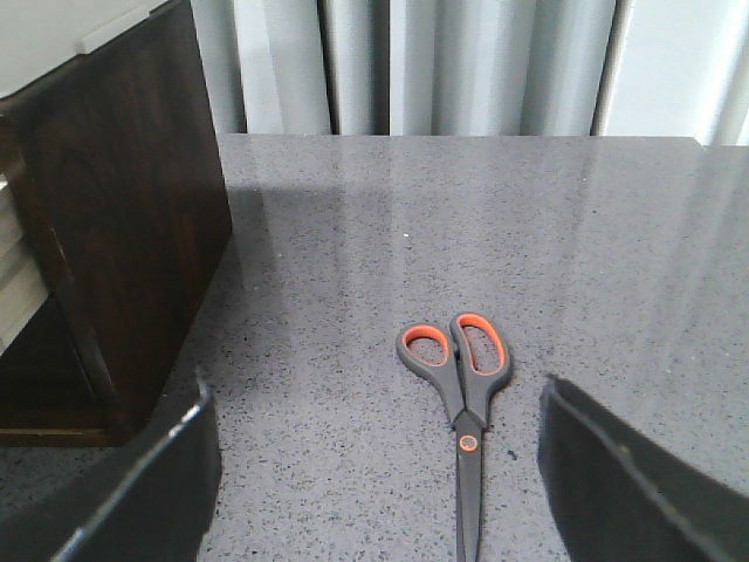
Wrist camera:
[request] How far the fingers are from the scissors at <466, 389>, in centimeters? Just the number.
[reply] 26.1
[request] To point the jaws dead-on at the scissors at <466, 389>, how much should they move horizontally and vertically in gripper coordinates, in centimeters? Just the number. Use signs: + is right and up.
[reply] (5.9, -13.1)
